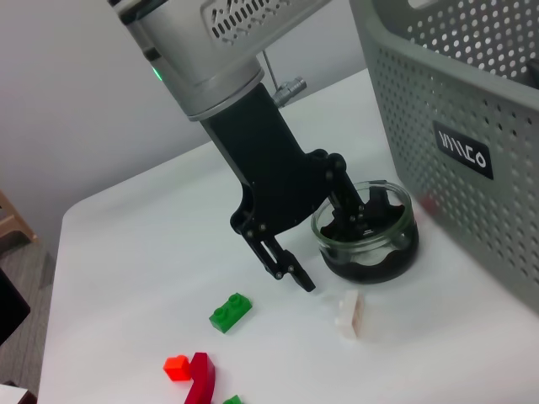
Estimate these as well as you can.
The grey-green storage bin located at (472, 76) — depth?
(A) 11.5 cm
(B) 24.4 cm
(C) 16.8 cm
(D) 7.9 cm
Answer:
B
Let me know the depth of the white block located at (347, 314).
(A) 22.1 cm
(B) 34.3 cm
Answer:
B
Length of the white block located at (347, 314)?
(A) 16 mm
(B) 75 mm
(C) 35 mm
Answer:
C
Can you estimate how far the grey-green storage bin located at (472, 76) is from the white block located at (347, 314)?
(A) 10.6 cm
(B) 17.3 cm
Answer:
B
